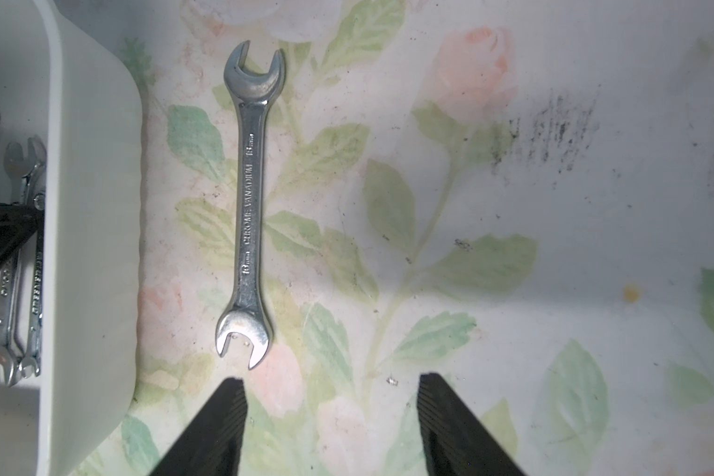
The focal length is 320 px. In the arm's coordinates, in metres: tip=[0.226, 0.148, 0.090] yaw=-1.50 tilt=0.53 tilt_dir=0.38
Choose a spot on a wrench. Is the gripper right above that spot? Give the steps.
Wrench: pixel (255, 91)
Spot straight below the gripper: (349, 309)
Offset right in the image: about -0.054 m
Offset up in the image: about 0.115 m
Image right, in the arm's axes = (cos(yaw), sin(yaw)) = (cos(-1.50), sin(-1.50)) = (0.071, -0.997)
Image up, in the arm's axes = (-sin(yaw), cos(yaw)) = (0.997, 0.071)
Move = offset right * image right + offset up * image up = -0.054 * (0.071, -0.997) + 0.115 * (0.997, 0.071) = (0.111, 0.062) m
Goal = tip + move = (0.226, 0.148) + (0.111, 0.062) = (0.337, 0.210) m
Length of the move = sqrt(0.111^2 + 0.062^2) = 0.127 m
Lined up (within 0.02 m)? 0.127 >= 0.02, so no
